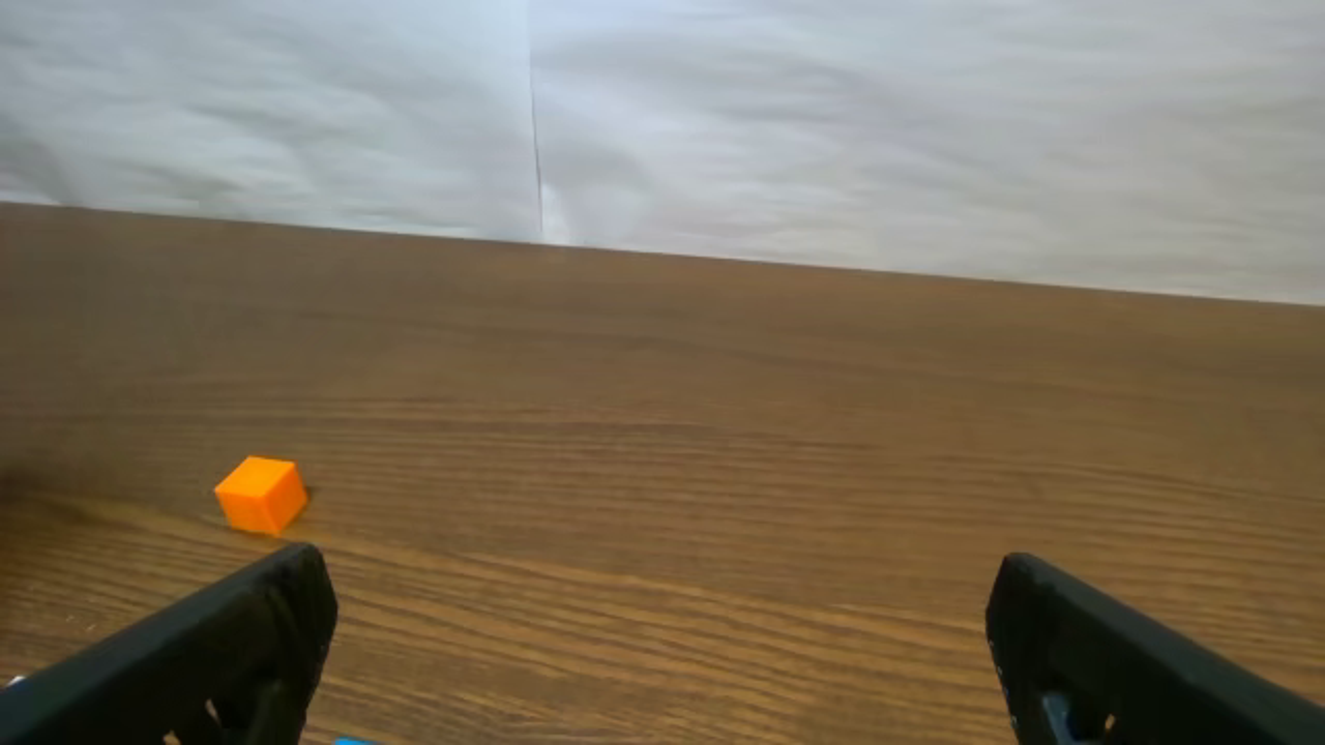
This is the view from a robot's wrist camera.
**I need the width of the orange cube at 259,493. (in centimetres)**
about 4.3 centimetres

